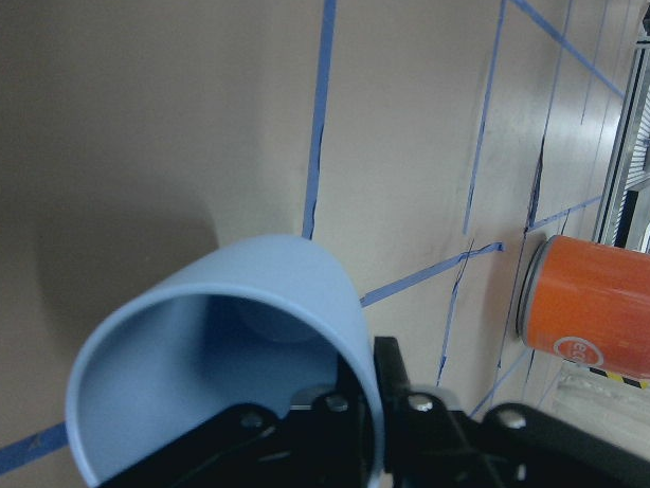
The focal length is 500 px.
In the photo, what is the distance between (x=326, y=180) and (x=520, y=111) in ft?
1.11

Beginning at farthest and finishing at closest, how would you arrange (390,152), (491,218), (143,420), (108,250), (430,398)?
(491,218), (390,152), (108,250), (143,420), (430,398)

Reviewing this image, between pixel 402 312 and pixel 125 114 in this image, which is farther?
pixel 402 312

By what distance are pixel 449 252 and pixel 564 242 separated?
376 millimetres

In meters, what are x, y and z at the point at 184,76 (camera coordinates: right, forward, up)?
(-0.052, 0.184, 0.062)

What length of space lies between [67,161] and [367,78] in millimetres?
175

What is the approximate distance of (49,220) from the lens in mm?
157

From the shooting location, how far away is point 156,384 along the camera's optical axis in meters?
0.17

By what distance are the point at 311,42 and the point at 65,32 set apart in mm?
117

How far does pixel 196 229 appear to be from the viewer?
205 millimetres

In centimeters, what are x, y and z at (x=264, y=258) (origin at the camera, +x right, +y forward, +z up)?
(-1.8, 14.7, -0.4)

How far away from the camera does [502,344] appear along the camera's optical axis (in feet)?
2.27

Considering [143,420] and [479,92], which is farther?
[479,92]

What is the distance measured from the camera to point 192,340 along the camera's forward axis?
193mm

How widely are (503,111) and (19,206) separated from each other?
436 millimetres

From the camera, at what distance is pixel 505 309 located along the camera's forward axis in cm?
65.9

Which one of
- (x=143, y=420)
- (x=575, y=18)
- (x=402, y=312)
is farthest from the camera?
(x=575, y=18)

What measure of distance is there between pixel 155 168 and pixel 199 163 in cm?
2.1

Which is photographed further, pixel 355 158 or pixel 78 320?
pixel 355 158

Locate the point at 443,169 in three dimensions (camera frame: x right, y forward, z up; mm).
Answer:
(94, 391, 59)

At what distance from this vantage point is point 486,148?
46.0cm

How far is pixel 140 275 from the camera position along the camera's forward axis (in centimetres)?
18.9

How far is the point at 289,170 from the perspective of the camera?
0.799 ft
